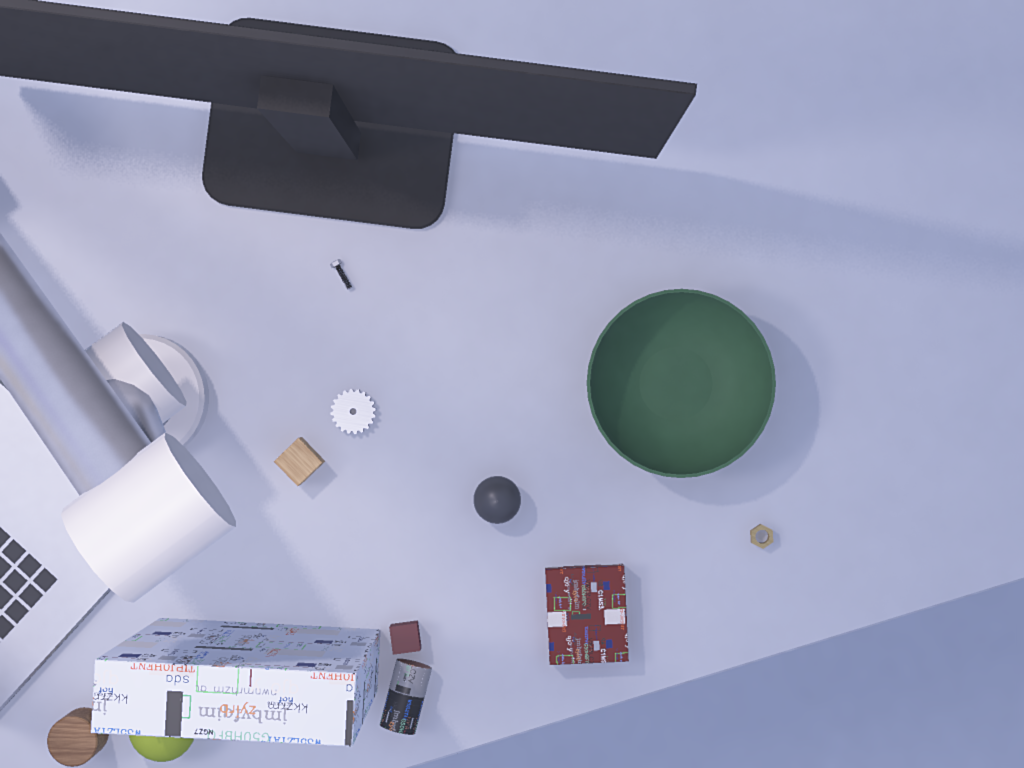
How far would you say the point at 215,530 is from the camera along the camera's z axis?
138.2 centimetres

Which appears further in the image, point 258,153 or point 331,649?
point 258,153

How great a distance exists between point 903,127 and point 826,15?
0.123 metres

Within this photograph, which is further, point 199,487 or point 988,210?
point 988,210

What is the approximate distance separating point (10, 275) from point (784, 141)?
693mm

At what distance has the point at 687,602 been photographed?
5.695 feet

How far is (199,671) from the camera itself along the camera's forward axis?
1.463 metres

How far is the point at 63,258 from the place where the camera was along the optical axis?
68.40 inches

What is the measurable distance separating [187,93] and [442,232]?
0.263 m

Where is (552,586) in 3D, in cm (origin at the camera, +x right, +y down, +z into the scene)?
(3.6, 18.0, 171.0)

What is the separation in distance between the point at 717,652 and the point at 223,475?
0.474m

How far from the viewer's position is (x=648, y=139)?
5.084 ft

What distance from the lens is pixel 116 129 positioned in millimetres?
1738

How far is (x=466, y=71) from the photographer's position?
132.8 centimetres

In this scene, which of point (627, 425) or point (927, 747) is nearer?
point (627, 425)

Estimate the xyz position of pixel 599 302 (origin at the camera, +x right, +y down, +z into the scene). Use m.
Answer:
(0.079, -0.074, 1.737)

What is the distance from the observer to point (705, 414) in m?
1.732
